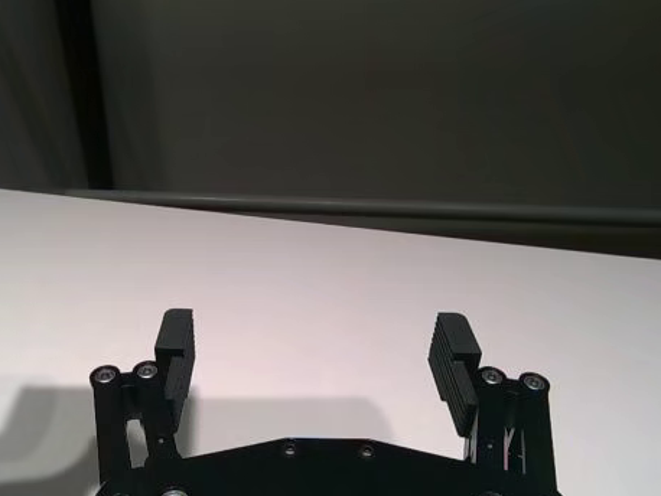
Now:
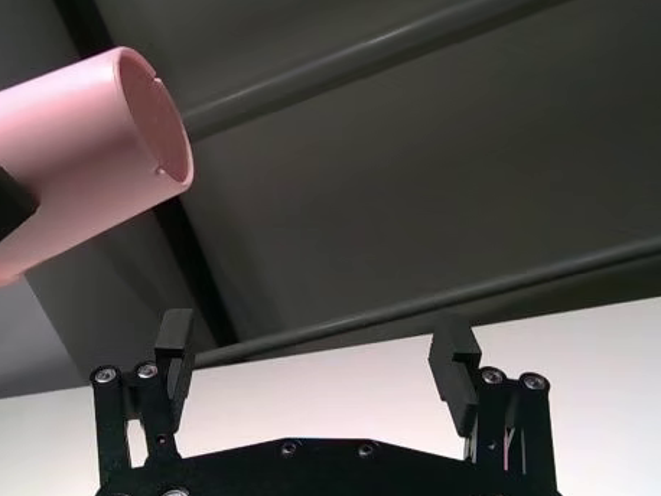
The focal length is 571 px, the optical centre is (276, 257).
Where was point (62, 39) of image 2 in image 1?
out of view
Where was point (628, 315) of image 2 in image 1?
[549, 259]
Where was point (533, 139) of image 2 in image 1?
[477, 77]
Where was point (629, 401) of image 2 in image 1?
[543, 336]
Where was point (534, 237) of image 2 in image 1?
[441, 175]
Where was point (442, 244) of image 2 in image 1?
[354, 154]
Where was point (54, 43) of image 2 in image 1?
out of view
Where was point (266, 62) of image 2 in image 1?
out of view
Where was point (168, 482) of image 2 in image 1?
on the gripper
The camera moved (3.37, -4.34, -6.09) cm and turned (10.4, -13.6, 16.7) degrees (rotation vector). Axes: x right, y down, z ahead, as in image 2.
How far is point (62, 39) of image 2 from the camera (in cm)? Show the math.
Same point in image 1: out of view, so can't triangulate
Depth by eye ~ 93.8 cm
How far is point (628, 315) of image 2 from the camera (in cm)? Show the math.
Same point in image 1: (549, 259)
Lens distortion: small
With the camera's turn undone = (549, 259) rotated by (-10.4, 13.6, -16.7) degrees = (744, 257)
Disparity in x = 744 - 628 = 116 px
Pixels from centre = 744 - 276 = 468 px
Depth = (focal length * move right - pixels from centre * move ahead) / disparity = (571 * 3.37 - 468 * (-6.09)) / 116 = (1924.27 - (-2850.12)) / 116 = 4774.39 / 116 = 41.2 cm
